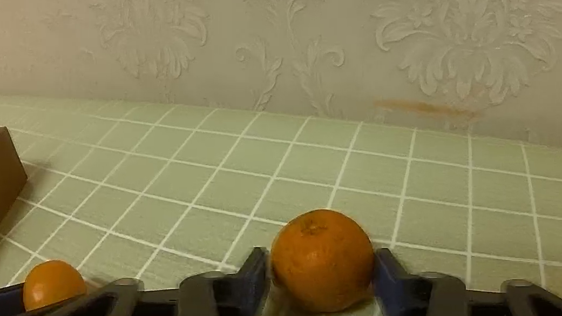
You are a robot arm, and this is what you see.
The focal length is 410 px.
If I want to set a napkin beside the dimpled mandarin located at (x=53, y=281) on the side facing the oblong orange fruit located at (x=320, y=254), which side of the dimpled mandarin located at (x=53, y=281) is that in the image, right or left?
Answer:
right
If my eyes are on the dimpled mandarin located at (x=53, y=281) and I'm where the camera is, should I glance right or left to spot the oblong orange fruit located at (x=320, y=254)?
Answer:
right
